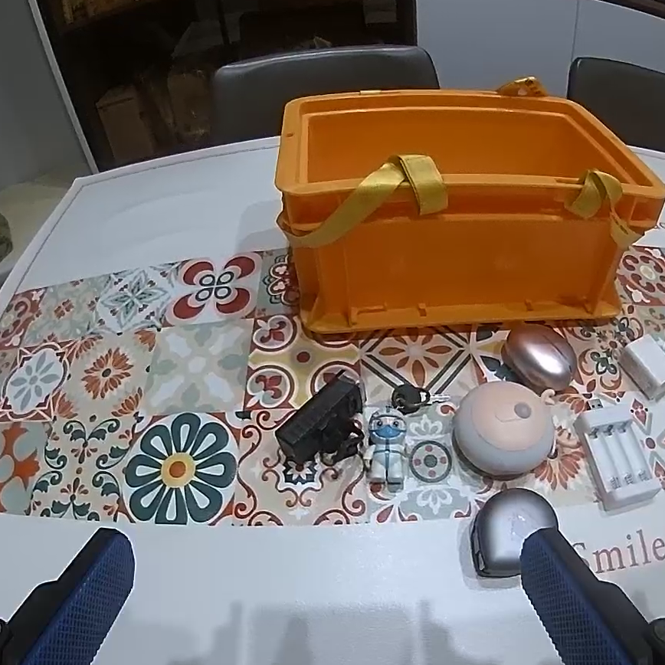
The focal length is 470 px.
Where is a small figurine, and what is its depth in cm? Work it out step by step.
Pixel: (385, 429)
Opposite edges: (384, 484), (386, 407)
Apparent size = sqrt((386 - 384)^2 + (484 - 407)^2) = 77 px
Real size: about 5.2 cm
Distance from the camera = focal length * real size / apparent size = 470 * 5.2 / 77 = 31.7 cm
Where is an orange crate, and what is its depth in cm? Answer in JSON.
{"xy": [505, 253], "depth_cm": 32.5}
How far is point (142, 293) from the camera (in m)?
0.459
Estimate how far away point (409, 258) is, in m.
0.332
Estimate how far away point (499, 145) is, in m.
0.404
